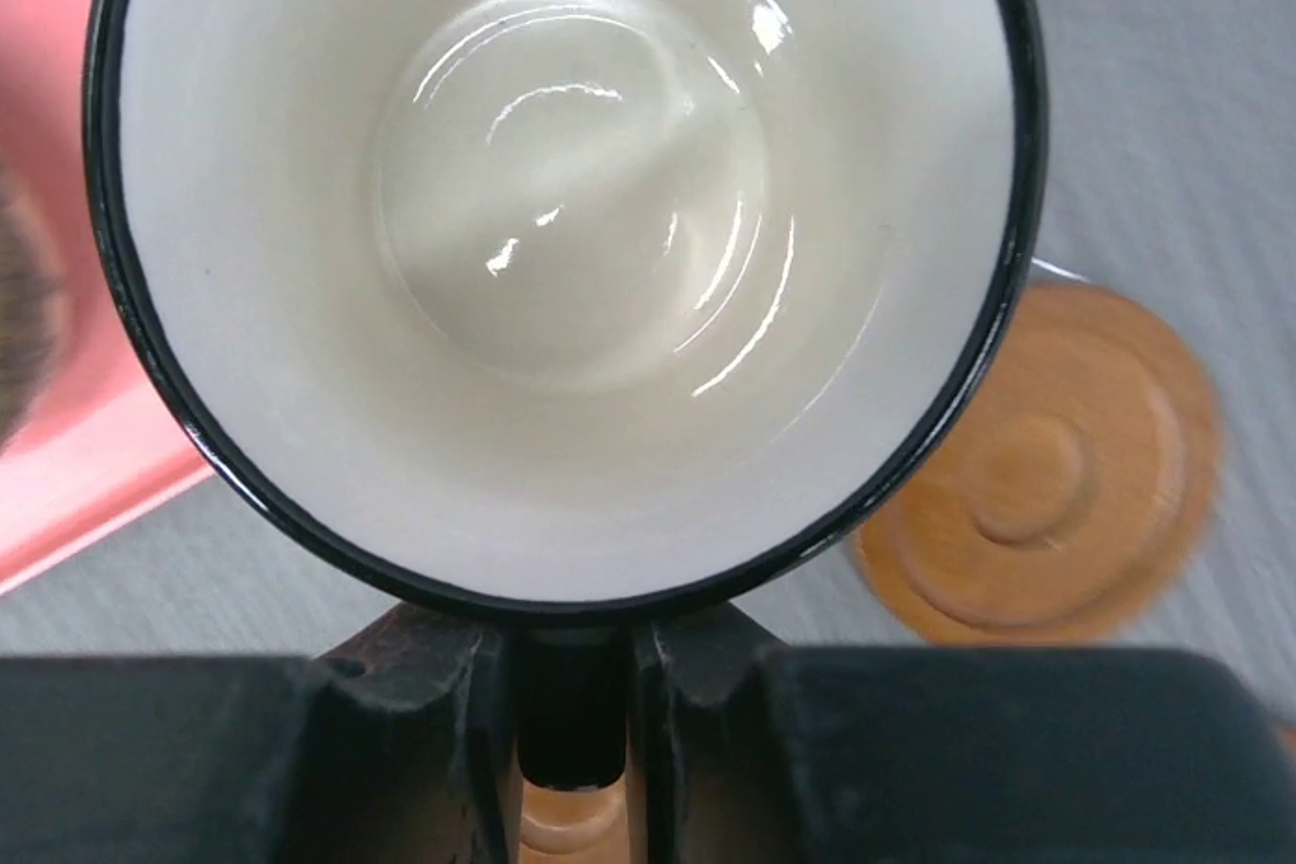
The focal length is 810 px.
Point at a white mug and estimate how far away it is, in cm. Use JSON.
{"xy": [568, 239], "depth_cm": 10.5}
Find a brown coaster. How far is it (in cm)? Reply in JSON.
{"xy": [1030, 542], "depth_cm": 23.2}
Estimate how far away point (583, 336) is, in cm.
10.6
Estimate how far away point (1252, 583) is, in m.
0.247
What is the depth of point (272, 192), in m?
0.087
